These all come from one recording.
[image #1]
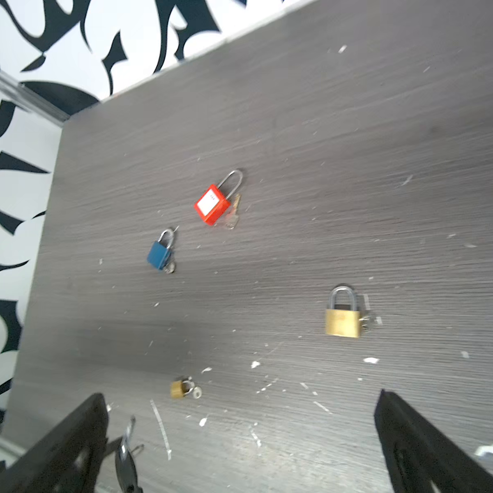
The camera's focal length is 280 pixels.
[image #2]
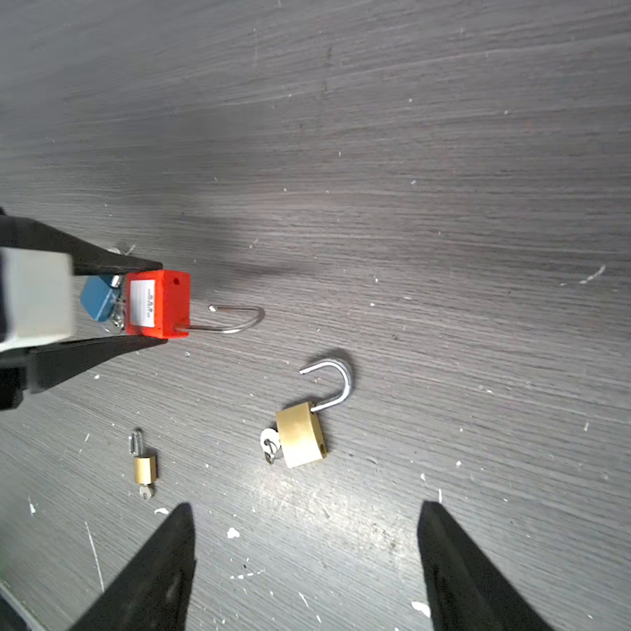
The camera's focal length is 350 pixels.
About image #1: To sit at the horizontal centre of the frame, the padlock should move left.
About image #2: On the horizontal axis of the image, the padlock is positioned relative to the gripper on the left.
